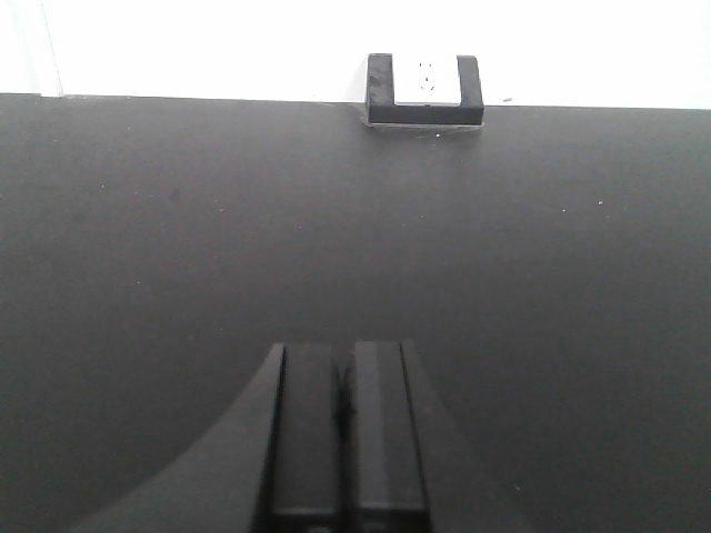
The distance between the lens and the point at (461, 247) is 45cm.
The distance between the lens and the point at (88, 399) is 29cm.
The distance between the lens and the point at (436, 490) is 7cm.
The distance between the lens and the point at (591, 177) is 58cm.
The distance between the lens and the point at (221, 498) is 7cm.
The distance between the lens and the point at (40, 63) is 74cm.
